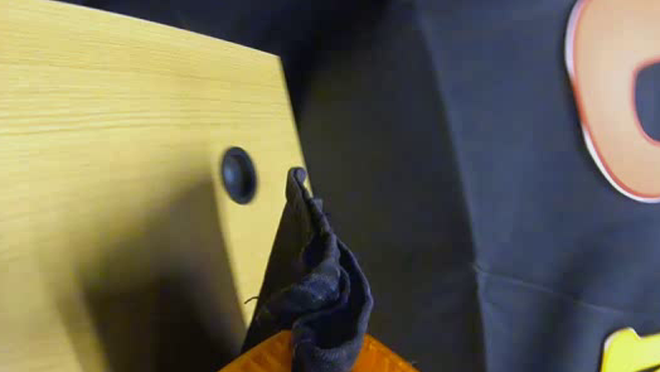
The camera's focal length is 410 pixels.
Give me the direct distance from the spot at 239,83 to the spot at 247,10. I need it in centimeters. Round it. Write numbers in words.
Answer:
Eighteen centimetres
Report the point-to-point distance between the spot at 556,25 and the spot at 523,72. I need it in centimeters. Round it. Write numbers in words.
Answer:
Eight centimetres
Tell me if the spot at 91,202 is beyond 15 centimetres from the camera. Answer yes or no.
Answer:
Yes
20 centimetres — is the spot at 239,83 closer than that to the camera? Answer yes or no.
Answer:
No
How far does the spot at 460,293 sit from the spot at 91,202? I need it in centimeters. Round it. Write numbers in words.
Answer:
Forty-one centimetres
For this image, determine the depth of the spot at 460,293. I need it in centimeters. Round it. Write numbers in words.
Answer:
Forty-six centimetres
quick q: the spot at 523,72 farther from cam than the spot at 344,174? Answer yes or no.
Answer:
No
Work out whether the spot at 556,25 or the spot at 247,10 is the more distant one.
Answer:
The spot at 247,10
